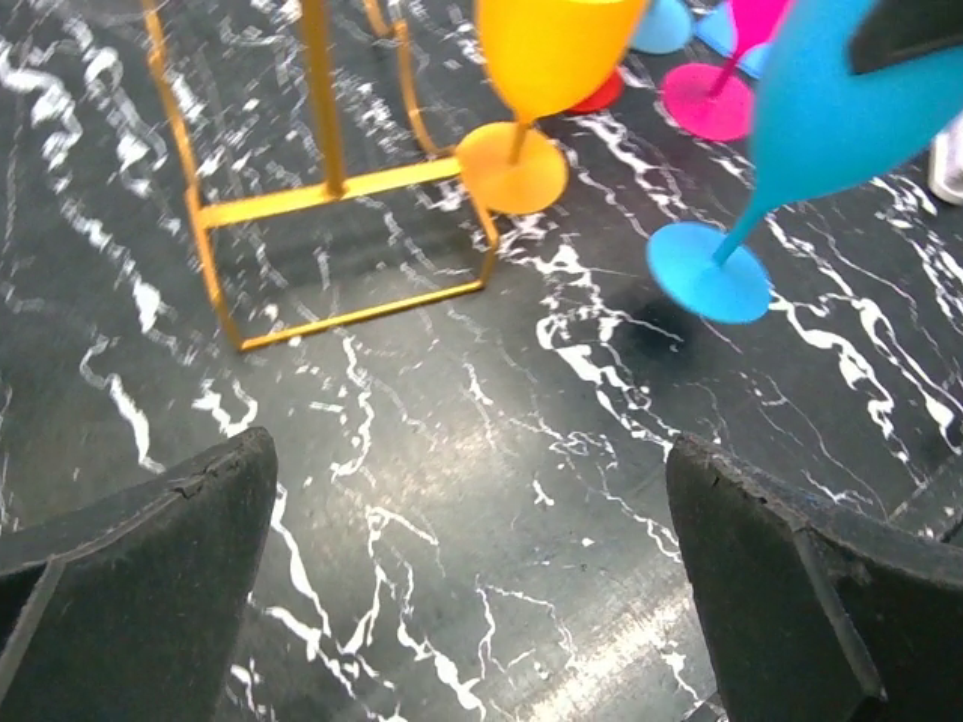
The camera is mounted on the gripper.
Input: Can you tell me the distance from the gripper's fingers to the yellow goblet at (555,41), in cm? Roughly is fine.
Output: 22 centimeters.
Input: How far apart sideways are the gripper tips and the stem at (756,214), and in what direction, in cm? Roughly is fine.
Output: Right by 13 centimeters.
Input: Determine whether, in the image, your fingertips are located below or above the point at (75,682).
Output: Above.
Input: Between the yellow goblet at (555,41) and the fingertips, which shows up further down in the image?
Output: The fingertips.
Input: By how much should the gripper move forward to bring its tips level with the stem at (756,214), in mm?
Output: 174 millimeters.
